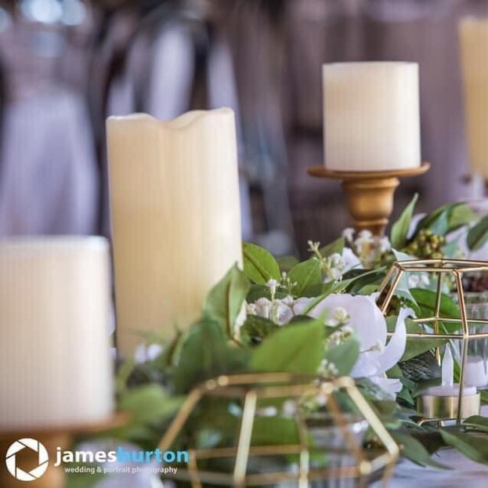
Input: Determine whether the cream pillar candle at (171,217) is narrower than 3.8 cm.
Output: No.
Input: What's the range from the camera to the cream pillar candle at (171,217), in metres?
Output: Roughly 1.017 m.
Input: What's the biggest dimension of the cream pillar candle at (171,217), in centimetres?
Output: Roughly 14.4 cm.
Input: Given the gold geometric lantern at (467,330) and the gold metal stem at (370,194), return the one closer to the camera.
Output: The gold geometric lantern.
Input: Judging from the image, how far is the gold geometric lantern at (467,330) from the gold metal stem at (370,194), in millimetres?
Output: Roughly 316 mm.
